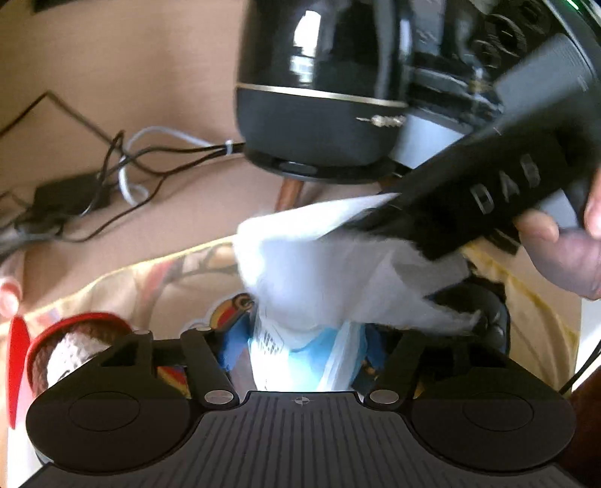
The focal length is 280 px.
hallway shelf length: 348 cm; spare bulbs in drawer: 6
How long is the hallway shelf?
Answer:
The hallway shelf is 348 cm long.
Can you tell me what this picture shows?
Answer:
A black gripper is in front of a blue-and-white plastic package and a white cloth, with a printed yellowish cloth, tangled cables and a glossy black appliance behind them and part of a hand at the right.
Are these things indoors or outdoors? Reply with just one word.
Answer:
Indoors
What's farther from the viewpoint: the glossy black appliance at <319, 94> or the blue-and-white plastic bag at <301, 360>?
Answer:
glossy black appliance
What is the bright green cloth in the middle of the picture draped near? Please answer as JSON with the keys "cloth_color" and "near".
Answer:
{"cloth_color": "white, not bright green", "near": "a blue-and-white plastic package"}
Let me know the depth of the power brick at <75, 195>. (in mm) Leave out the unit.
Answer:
258
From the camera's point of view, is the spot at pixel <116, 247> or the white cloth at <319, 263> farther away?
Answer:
spot at pixel <116, 247>
